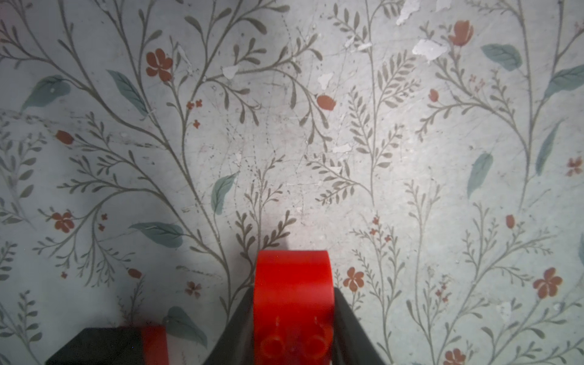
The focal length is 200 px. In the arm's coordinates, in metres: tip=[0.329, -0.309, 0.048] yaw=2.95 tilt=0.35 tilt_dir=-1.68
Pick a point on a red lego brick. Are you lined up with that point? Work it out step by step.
Red lego brick: at (293, 293)
Where the gripper would land: (291, 297)
Error right in the image ≈ 0.001 m
Error up in the image ≈ 0.011 m
Image right, in the arm's axes = (cos(yaw), sin(yaw)) = (cos(2.95), sin(2.95)) = (-0.982, 0.190)
Image up, in the arm's axes = (-sin(yaw), cos(yaw)) = (-0.190, -0.982)
Move = error right * image right + error up * image up = 0.001 * (-0.982, 0.190) + 0.011 * (-0.190, -0.982) = (-0.003, -0.011) m
Target = tip + move = (0.329, -0.309) + (-0.003, -0.011) = (0.326, -0.320) m
Length of the move = sqrt((-0.003)^2 + (-0.011)^2) = 0.011 m
Lined up (within 0.02 m)? 0.011 < 0.02, so yes
